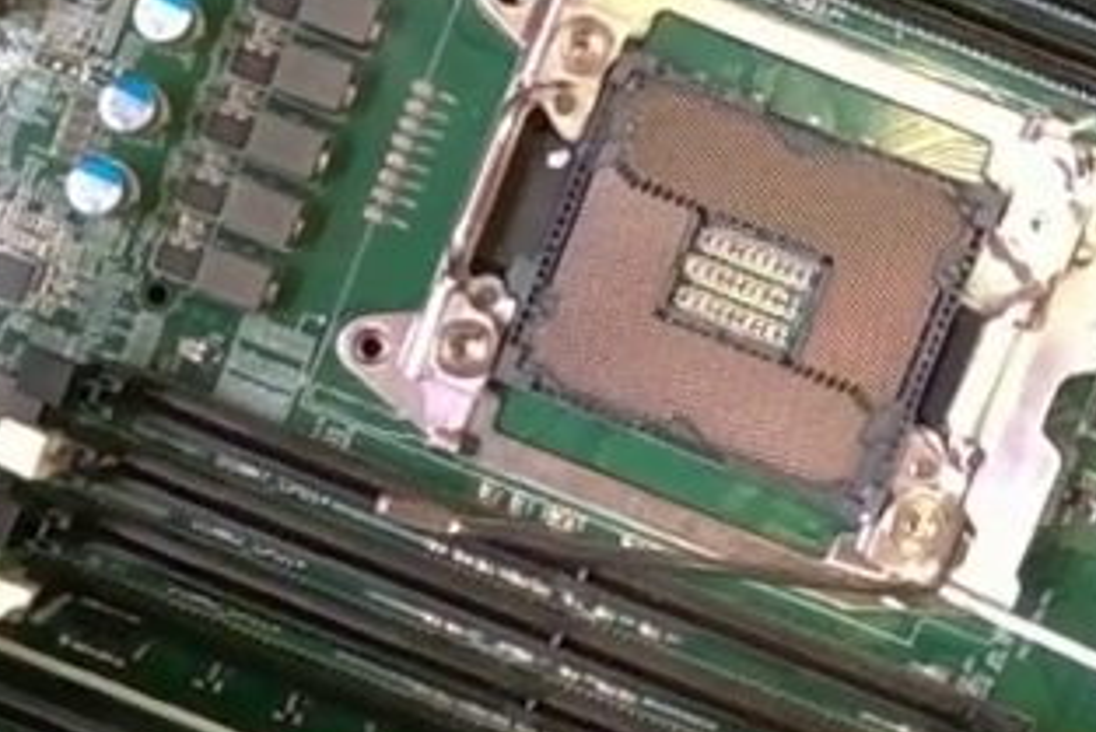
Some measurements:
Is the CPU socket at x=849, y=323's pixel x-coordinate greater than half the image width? yes
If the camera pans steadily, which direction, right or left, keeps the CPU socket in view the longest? right
